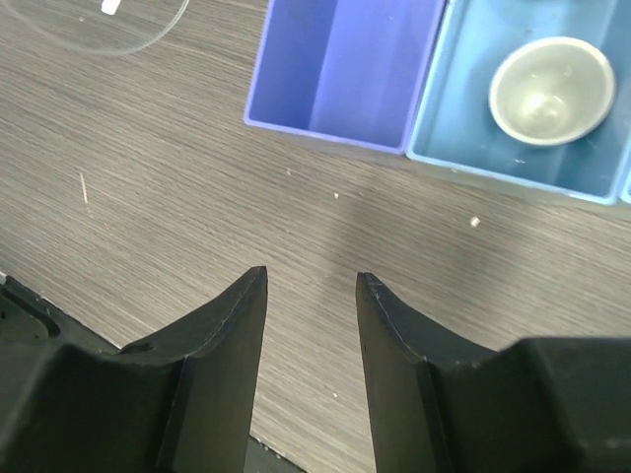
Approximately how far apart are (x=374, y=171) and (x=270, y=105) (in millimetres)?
74

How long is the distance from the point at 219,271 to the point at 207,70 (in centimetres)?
13.5

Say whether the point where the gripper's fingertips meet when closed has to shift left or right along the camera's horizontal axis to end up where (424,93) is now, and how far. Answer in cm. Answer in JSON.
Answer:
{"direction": "right", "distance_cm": 4.4}

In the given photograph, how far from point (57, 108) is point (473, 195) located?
12.26 inches

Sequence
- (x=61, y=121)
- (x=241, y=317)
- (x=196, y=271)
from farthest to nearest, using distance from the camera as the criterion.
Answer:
(x=61, y=121) → (x=196, y=271) → (x=241, y=317)

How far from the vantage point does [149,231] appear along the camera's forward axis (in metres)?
0.278

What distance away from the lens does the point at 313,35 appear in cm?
20.9

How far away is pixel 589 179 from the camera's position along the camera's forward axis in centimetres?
15.1

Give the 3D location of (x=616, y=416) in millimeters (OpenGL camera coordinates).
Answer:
(24, -14, -31)

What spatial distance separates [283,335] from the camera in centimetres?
25.0

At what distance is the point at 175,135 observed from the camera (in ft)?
0.876

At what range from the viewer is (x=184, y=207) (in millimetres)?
268

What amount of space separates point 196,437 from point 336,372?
0.182 meters

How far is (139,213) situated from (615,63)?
28.6 centimetres

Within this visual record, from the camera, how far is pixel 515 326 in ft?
0.687

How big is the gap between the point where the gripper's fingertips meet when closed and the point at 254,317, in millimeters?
32

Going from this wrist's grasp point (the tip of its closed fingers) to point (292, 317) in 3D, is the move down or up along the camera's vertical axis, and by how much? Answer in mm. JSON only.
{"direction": "down", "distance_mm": 34}

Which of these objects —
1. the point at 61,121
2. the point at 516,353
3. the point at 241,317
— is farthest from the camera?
the point at 61,121

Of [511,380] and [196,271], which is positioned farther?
[196,271]

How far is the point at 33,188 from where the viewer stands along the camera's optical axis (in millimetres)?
311

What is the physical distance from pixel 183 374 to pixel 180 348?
16mm

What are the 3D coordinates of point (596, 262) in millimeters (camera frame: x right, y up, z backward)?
(143, -14, -196)

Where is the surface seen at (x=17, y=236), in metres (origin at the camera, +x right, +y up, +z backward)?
(-0.250, -0.001, -0.319)

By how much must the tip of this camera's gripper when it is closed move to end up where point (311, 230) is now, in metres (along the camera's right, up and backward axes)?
(-0.001, 0.022, -0.092)

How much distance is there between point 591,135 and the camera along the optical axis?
0.158 m

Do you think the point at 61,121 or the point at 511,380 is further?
the point at 61,121

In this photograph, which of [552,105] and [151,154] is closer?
[552,105]
